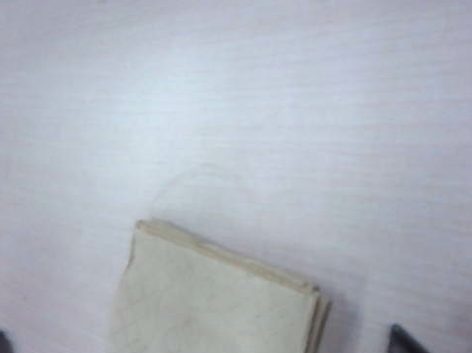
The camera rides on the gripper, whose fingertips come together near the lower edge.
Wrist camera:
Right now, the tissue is 42 mm from the gripper tips.
